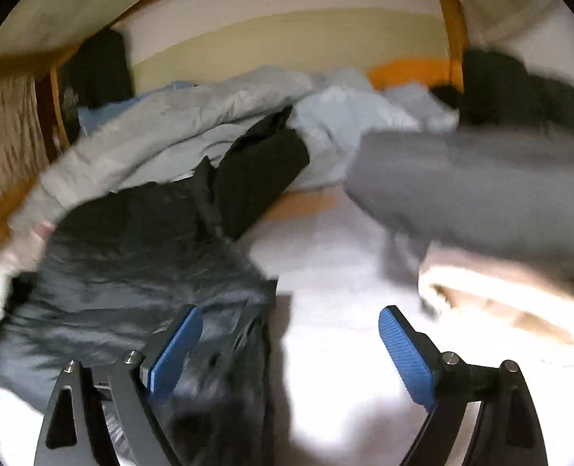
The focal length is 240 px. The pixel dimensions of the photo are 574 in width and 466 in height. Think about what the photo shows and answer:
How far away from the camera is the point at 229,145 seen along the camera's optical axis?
1.786 feet

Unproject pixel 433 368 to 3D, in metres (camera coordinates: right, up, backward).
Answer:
(0.049, -0.045, -0.061)

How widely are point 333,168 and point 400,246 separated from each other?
231mm

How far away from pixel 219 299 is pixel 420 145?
0.654ft

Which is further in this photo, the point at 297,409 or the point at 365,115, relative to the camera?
the point at 365,115

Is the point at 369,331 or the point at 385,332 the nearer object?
the point at 385,332

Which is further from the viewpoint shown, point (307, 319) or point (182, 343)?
point (307, 319)

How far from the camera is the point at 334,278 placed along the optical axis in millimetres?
222

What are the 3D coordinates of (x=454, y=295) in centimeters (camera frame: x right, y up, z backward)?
(11.8, -4.3, -13.6)

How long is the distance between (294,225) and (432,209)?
225mm

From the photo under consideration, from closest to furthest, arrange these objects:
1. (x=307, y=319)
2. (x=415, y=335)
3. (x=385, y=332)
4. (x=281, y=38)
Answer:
(x=415, y=335) → (x=385, y=332) → (x=307, y=319) → (x=281, y=38)

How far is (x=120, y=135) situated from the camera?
0.550m

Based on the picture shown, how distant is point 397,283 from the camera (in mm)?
196

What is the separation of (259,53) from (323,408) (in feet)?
3.369

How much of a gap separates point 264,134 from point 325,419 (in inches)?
16.74

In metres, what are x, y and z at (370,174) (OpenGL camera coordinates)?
(0.047, 0.033, -0.127)

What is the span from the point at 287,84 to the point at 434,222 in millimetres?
581

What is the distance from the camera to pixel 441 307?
0.459ft

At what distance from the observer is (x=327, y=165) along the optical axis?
42.6 cm

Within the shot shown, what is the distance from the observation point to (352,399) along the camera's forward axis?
0.122m

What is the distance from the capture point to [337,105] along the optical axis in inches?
17.65

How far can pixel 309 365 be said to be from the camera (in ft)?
0.497

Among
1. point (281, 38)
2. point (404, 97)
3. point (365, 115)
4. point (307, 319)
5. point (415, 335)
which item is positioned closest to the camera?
point (415, 335)
